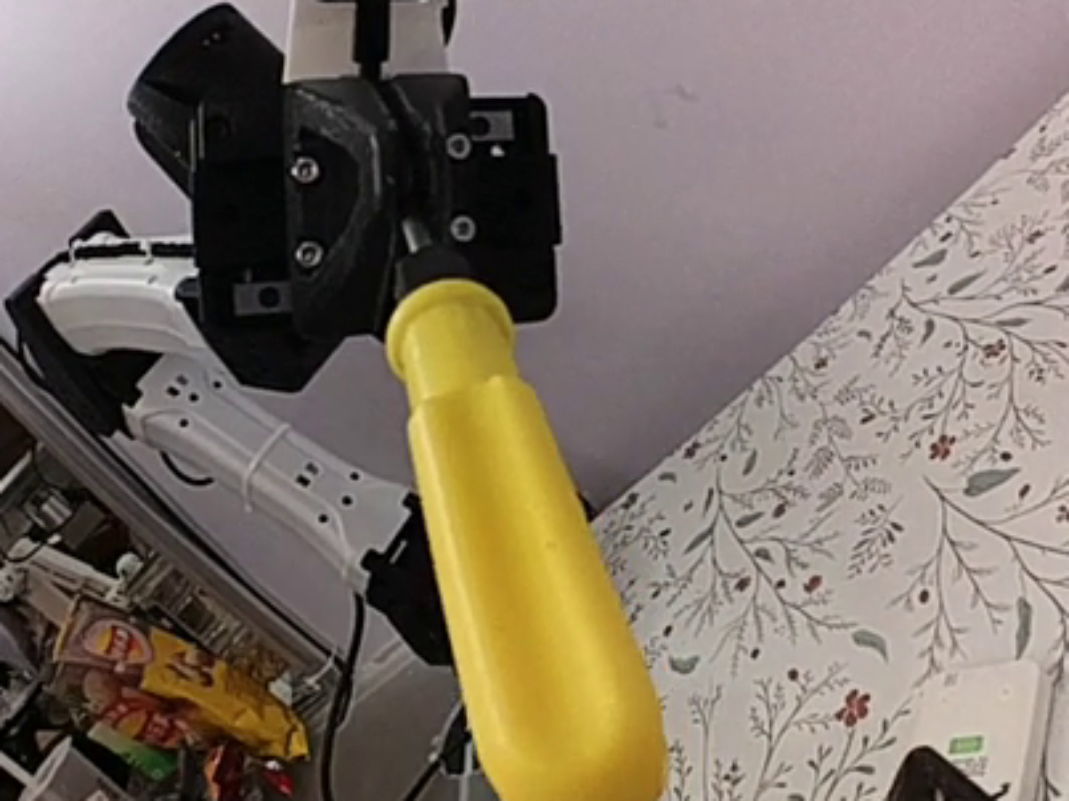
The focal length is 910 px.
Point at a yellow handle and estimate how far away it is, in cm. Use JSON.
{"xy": [500, 545], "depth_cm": 8.7}
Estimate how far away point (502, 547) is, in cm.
8.6
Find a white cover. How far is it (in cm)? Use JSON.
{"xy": [977, 736], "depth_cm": 29.6}
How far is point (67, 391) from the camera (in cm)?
52.6
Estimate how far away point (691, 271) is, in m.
0.728
